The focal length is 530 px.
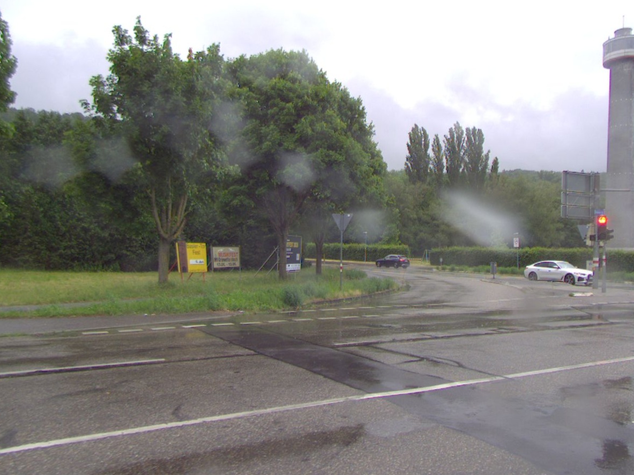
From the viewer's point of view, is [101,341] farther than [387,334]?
Yes

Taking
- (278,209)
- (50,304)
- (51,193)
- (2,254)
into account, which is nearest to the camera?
(50,304)

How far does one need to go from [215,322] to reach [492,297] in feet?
33.4

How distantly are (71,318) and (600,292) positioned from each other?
65.8 ft

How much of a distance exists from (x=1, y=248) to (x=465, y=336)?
127 feet

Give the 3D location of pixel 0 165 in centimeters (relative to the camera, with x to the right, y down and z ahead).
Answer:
(-2446, -531, 4085)

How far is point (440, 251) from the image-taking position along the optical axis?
72592 mm

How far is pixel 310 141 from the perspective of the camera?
24.7 m

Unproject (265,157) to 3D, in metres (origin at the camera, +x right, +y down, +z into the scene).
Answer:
(-2.46, -3.62, 25.14)

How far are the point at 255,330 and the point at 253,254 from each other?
36.1m

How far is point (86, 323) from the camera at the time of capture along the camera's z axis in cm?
1148

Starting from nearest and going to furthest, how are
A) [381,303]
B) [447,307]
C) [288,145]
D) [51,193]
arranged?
[447,307] → [381,303] → [288,145] → [51,193]

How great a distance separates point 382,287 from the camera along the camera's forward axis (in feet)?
73.5

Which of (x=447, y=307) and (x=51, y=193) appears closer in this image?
(x=447, y=307)

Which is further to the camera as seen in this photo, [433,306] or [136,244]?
[136,244]

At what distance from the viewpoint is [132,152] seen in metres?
18.2

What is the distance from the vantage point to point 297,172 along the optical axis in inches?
929

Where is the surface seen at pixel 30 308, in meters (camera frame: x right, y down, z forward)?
(-6.68, 1.60, 12.22)

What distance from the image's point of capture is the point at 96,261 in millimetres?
41335

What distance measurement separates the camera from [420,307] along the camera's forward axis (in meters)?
15.2

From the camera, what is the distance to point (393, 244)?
78.4 meters

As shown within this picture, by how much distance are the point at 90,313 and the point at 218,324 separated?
3544 millimetres

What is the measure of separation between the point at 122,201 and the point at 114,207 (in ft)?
2.30
